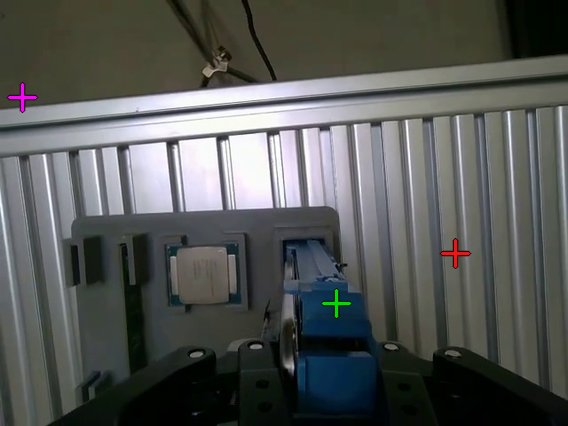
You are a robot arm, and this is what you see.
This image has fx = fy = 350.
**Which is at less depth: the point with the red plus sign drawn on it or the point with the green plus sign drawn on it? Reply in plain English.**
Pretty sure it's the point with the green plus sign drawn on it.

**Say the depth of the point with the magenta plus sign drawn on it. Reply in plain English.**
Roughly 1.082 meters from the viewpoint.

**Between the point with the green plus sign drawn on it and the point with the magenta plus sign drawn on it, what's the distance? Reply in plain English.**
Best guess: 1.334 meters.

